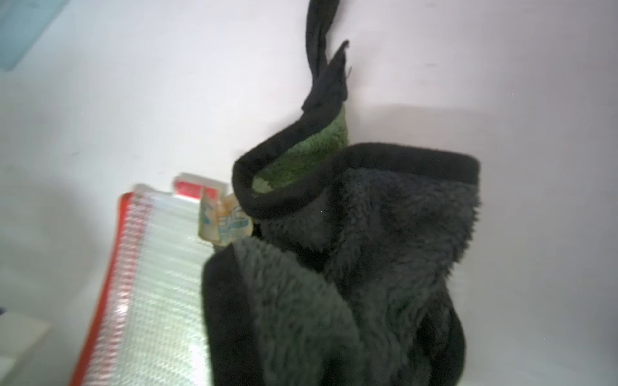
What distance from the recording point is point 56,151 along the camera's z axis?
0.452 feet

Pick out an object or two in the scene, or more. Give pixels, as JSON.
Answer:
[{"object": "cloth", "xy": [368, 250]}]

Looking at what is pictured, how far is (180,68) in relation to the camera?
128mm

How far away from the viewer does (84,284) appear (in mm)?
123

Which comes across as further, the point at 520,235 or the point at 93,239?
the point at 93,239

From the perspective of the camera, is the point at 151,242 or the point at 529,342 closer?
the point at 529,342

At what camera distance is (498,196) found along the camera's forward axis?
0.096 metres

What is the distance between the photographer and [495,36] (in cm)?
10.1

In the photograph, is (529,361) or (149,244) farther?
(149,244)

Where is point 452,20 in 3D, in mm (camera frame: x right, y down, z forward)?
(70, -78, 104)

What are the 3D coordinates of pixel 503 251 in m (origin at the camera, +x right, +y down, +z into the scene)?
(0.085, 0.024, 0.094)

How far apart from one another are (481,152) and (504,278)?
0.052m

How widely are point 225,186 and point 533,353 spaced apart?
0.508ft

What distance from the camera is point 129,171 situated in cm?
12.7

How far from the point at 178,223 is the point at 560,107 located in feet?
0.621

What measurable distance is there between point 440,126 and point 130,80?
0.587 ft

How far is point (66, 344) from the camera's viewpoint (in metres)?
0.121

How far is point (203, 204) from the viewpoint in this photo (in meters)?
0.109
